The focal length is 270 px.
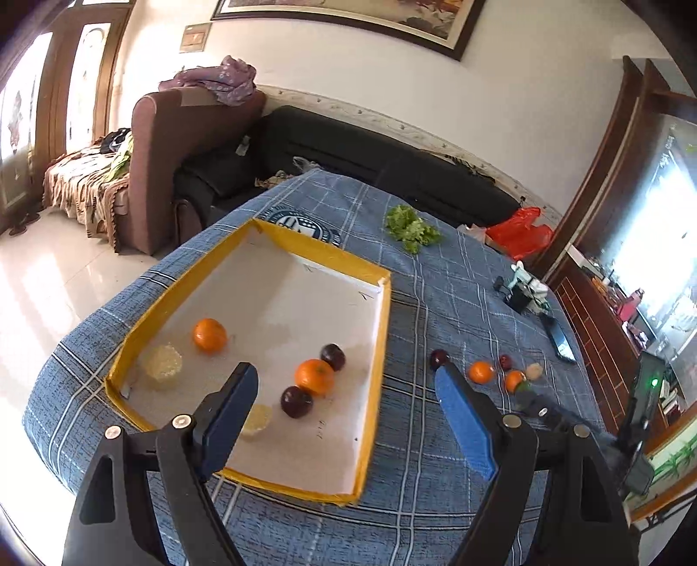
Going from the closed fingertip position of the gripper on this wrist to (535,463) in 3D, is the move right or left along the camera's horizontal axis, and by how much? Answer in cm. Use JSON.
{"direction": "right", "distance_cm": 4.9}

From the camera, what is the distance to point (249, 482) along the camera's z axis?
0.457 feet

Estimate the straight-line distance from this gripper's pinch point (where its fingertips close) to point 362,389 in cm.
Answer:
15.8

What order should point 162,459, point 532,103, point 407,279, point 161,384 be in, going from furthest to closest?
1. point 532,103
2. point 407,279
3. point 161,384
4. point 162,459

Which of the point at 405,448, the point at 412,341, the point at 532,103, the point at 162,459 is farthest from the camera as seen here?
the point at 532,103

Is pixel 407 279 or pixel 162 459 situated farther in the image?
pixel 407 279

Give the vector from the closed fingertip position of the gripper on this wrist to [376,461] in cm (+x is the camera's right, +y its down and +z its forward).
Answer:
(2.8, 12.5, 8.6)

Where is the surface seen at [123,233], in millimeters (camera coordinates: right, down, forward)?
(-1313, -351, 1132)

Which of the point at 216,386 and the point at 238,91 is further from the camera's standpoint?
the point at 238,91

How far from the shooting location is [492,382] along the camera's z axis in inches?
13.58

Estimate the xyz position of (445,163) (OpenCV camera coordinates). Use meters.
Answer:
(0.610, -0.806, 1.443)

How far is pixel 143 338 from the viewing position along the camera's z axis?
0.639 ft

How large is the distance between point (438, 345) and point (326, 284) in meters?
0.18

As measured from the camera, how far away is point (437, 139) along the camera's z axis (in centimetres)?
146.3

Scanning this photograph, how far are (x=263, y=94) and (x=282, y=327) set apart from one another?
186.0 cm

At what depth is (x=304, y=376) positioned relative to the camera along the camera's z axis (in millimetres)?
235

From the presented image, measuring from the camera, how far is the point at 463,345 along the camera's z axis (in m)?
0.38

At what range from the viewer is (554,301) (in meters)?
0.65

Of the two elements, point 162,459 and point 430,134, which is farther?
point 430,134

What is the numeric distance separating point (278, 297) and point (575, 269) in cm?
158.3

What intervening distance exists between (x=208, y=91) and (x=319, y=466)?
5.015ft

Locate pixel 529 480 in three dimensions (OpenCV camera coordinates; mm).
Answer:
(44, 45, 41)

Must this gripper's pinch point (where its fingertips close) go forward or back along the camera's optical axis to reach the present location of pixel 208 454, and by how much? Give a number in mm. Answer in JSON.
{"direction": "back", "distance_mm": 69}

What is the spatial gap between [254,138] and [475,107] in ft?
4.67

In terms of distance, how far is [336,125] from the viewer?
4.573 ft

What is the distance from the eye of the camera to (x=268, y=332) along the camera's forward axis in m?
0.29

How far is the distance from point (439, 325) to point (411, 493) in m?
0.25
